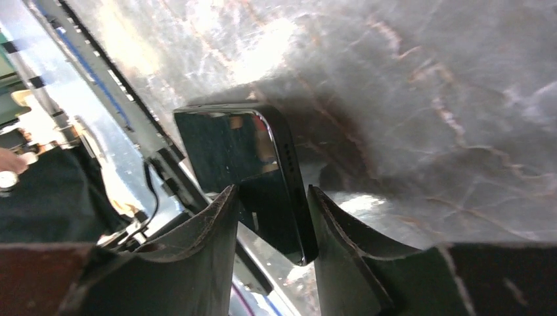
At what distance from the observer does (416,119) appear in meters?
0.093

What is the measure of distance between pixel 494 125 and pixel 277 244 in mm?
106

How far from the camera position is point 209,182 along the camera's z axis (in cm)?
20.1

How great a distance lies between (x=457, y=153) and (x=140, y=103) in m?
0.291

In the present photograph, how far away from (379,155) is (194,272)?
8.0 cm

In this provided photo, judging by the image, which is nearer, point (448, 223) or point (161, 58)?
point (448, 223)

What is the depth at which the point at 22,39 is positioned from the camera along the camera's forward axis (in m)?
0.585

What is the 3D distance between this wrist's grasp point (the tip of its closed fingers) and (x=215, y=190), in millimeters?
64

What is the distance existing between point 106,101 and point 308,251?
0.355 metres

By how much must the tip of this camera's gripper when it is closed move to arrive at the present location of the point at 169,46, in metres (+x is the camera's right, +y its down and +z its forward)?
(-0.067, -0.089, 0.031)

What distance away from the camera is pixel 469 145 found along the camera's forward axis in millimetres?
86

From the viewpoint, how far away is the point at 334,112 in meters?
0.116

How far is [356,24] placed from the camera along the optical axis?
0.294 ft

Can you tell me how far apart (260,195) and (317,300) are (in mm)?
150

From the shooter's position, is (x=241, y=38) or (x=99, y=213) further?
(x=99, y=213)

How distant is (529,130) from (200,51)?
0.149m

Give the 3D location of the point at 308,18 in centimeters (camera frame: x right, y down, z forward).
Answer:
(1.1, -5.0, 10.0)

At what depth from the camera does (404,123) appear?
0.317 feet

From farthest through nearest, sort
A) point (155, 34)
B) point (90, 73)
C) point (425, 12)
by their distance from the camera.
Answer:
point (90, 73) > point (155, 34) > point (425, 12)

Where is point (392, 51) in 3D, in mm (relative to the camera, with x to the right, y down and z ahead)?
(35, -33, 87)

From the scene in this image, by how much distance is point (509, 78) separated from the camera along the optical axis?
0.230 feet

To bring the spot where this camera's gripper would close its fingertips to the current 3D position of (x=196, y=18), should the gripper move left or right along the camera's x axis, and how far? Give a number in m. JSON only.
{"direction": "left", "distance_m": 0.040}

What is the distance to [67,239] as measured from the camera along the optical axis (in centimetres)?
92.2

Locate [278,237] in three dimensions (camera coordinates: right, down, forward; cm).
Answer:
(0.1, 3.9, 14.2)

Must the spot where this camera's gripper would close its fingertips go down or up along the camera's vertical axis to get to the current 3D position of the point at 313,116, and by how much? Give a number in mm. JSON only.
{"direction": "up", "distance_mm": 36}

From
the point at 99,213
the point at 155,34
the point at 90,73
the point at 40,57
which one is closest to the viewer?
the point at 155,34
